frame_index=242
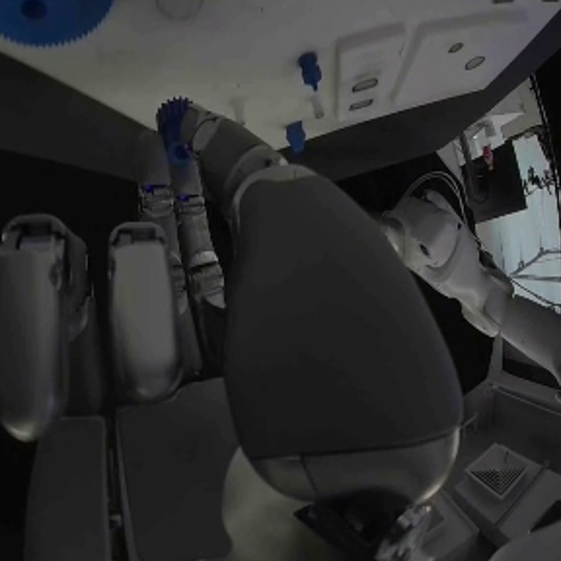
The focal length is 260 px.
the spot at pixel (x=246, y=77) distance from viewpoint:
16.1 centimeters
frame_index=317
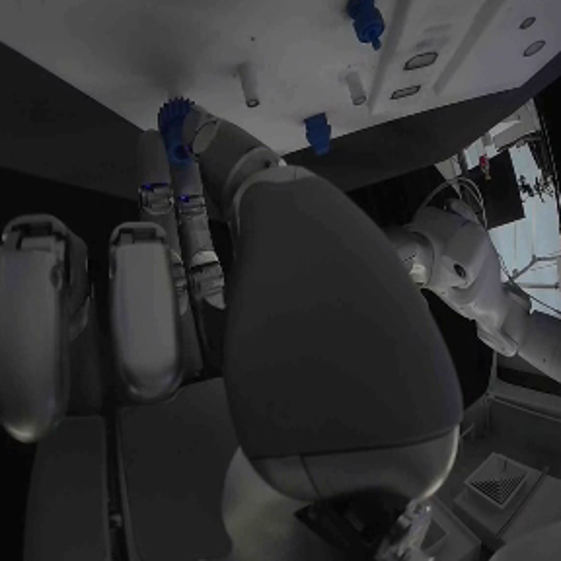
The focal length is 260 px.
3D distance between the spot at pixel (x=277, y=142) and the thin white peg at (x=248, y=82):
10.9 centimeters
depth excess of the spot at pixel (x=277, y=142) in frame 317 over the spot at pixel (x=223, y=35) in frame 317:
13.1 centimeters
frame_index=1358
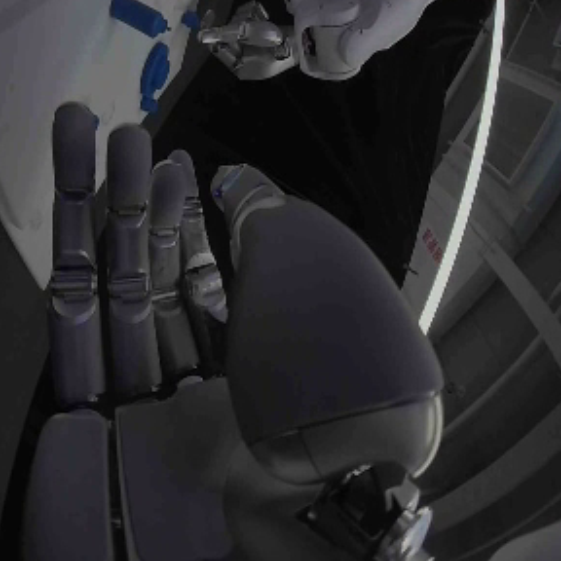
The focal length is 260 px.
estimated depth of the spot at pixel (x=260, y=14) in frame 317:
8.6 centimeters
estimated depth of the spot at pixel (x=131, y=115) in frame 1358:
26.9 centimeters
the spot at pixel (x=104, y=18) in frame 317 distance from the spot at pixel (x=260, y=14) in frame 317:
6.4 centimeters
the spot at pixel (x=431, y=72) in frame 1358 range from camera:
94.5 centimeters
